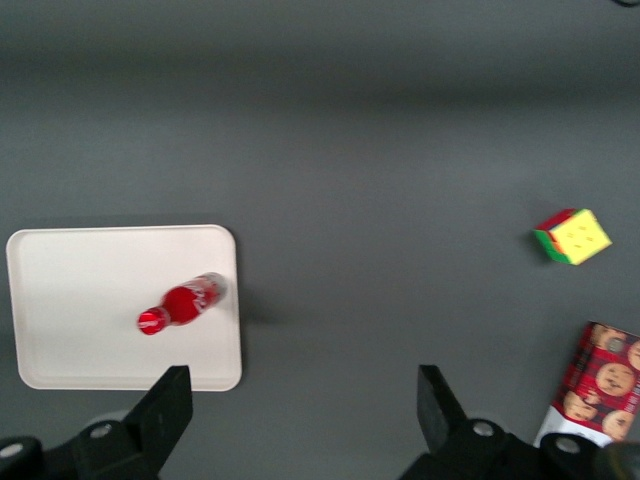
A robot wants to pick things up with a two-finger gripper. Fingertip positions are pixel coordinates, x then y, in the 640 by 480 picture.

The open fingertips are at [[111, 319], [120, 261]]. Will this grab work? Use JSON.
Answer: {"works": false, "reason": "misses"}

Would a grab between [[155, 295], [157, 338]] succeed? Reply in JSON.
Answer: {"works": true}

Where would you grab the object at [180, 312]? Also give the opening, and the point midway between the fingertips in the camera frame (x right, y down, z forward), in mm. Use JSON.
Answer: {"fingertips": [[158, 296], [158, 338]], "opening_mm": 52, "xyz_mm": [-199, 92, 460]}

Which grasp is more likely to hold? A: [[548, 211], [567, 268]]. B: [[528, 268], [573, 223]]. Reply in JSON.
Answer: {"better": "A", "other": "finger_hits_object"}

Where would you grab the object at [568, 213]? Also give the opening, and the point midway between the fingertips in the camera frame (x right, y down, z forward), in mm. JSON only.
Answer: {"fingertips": [[559, 265], [572, 204]], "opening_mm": 87, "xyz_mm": [342, -7, 542]}

